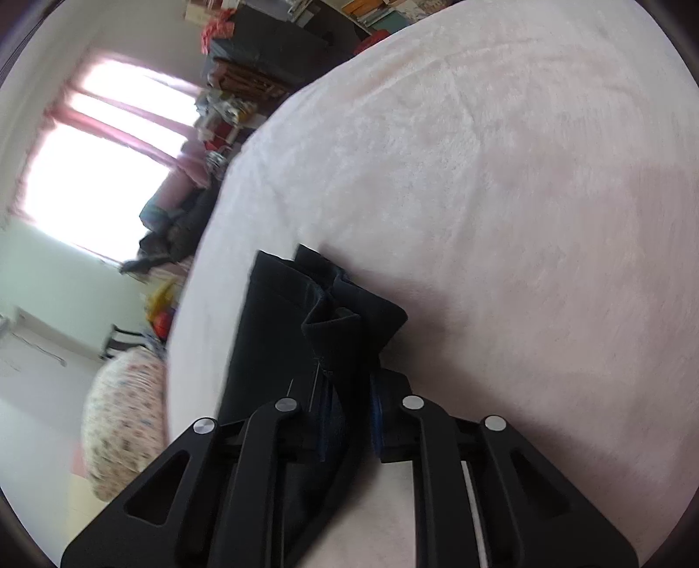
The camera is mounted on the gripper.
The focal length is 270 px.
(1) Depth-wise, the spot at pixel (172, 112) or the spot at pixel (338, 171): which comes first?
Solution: the spot at pixel (338, 171)
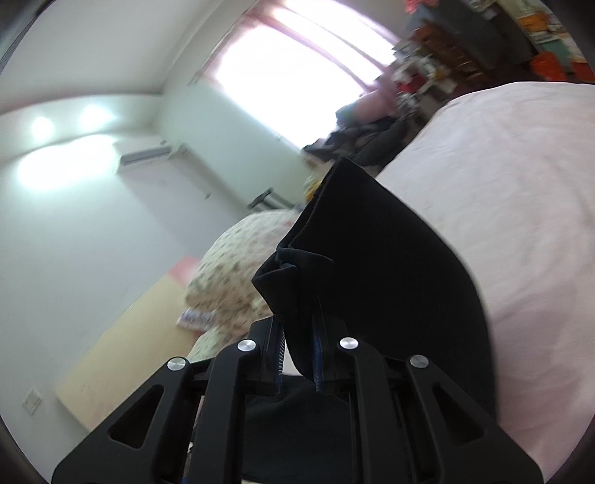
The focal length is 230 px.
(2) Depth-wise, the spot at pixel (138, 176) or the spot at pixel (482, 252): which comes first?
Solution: the spot at pixel (482, 252)
